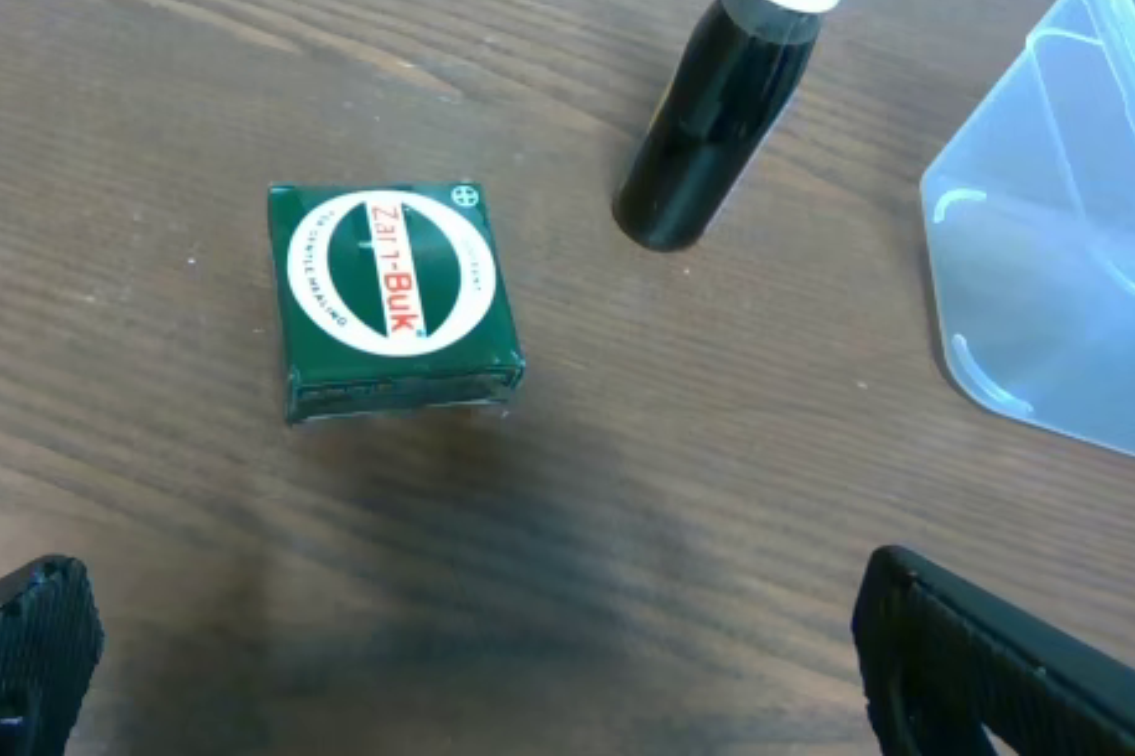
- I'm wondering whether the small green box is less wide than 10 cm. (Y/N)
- Y.
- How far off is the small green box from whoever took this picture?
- 20.6 cm.
